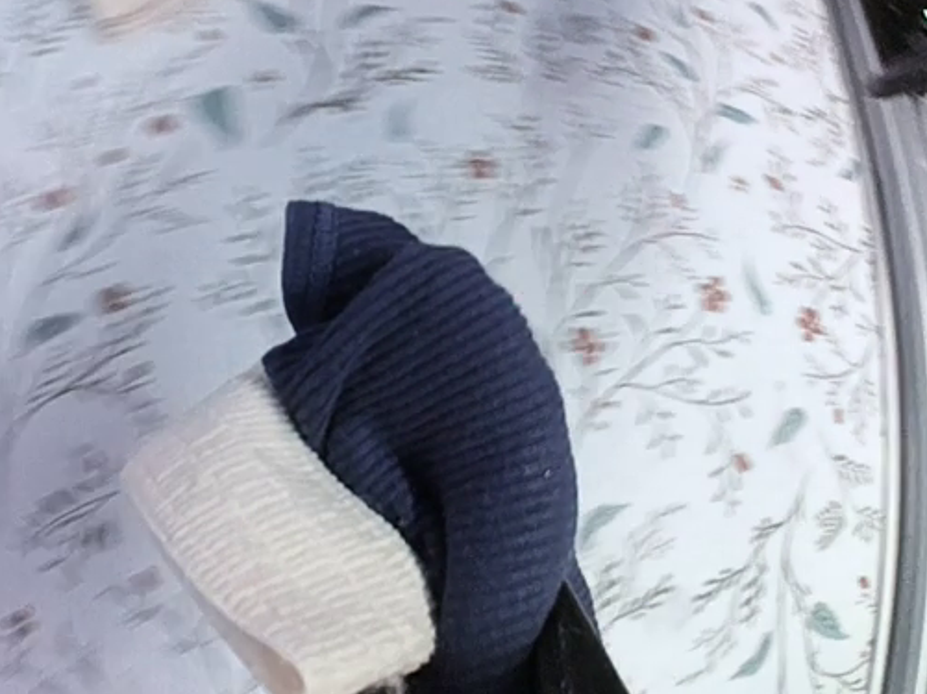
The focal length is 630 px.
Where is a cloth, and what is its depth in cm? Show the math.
Pixel: (413, 376)
Edge pixels: (355, 493), (562, 407)
Apparent size = sqrt((562 - 355)**2 + (493 - 407)**2) = 224 px
Physical size ~ 3.3 cm
Distance from the camera = focal length * physical size / apparent size = 630 * 3.3 / 224 = 9.3 cm
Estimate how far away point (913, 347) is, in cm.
30.3
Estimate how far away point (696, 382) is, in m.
0.259
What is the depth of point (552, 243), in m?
0.265
